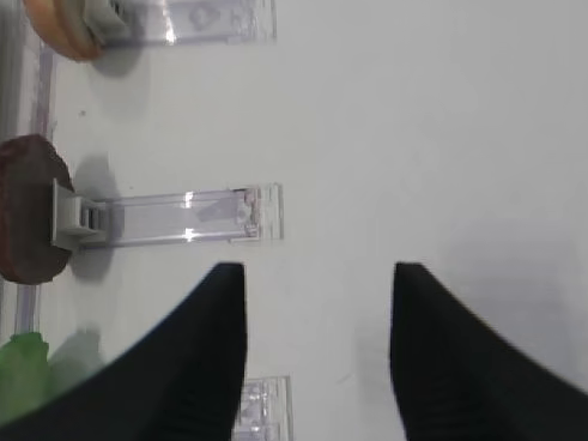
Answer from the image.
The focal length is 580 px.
Prompt: What distance is there between the racked patty located at [20, 210] and pixel [213, 374]? Tell me briefly.
Response: Roughly 11 inches in a straight line.

Prompt: Is pixel [476, 344] at a shallower depth than the racked patty located at [20, 210]? (yes/no)
Response: yes

Prompt: Find the distance between pixel [164, 410] and the camera. Answer in a sentence.
Response: The camera is 3 inches from pixel [164, 410].

